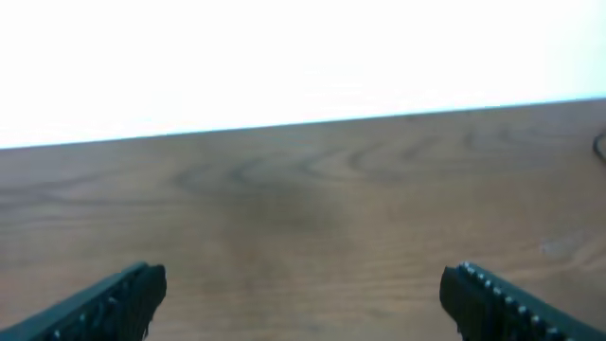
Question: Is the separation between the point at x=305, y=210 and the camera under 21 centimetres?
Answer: no

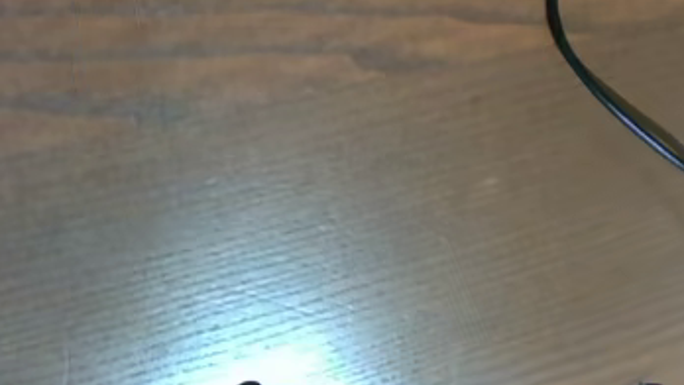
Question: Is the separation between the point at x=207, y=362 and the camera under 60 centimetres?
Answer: yes

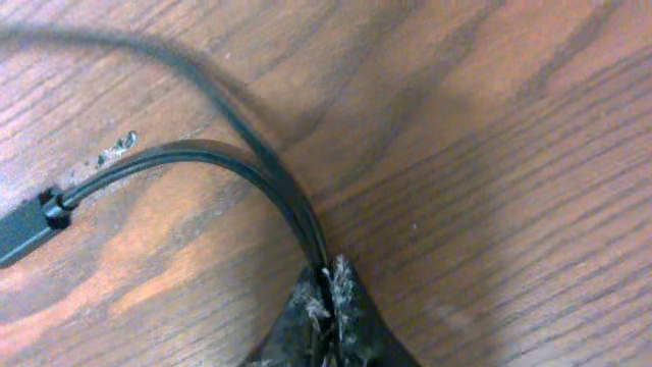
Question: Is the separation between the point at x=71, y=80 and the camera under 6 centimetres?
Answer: no

